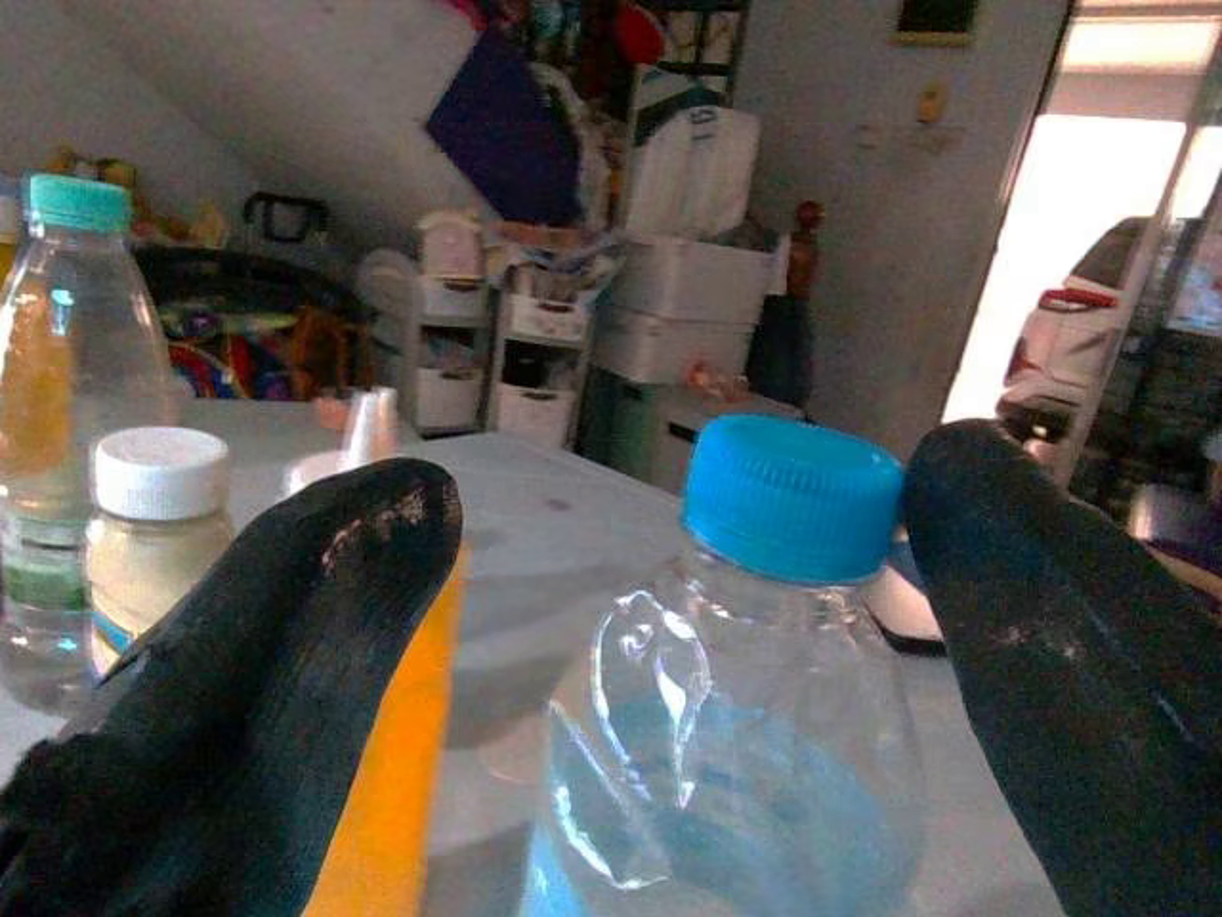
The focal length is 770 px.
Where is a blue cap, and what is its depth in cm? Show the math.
Location: (791, 501)
Endpoints: (686, 472), (892, 530)
Apparent size = √((892 − 686)² + (530 − 472)²) = 214 px
Real size ≈ 2.8 cm
Depth = focal length × real size ÷ apparent size = 770 × 2.8 ÷ 214 = 10.1 cm
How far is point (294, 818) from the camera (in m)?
0.065
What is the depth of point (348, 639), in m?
0.073
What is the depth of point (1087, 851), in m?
0.066
